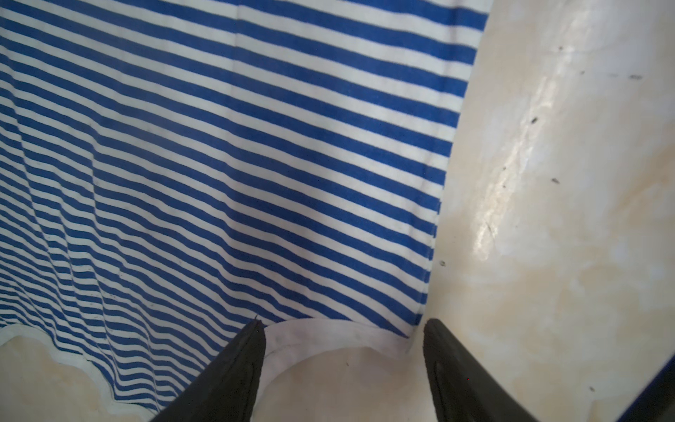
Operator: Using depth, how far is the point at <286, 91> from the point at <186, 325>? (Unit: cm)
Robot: Just about 15.2 cm.
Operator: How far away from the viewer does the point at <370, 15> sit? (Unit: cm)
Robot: 8.6 cm or so.
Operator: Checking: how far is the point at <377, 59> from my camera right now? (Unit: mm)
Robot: It's about 89 mm away.
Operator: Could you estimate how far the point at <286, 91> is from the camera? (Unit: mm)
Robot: 101 mm from the camera.
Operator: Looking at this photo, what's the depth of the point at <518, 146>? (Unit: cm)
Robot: The depth is 8.5 cm.
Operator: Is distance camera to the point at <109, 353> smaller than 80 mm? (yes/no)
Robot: No.
